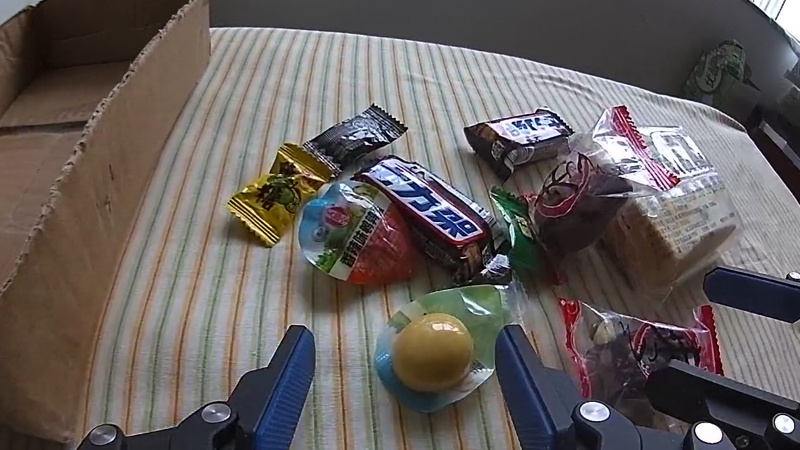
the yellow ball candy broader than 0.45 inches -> yes
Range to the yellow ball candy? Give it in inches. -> Roughly 4.8 inches.
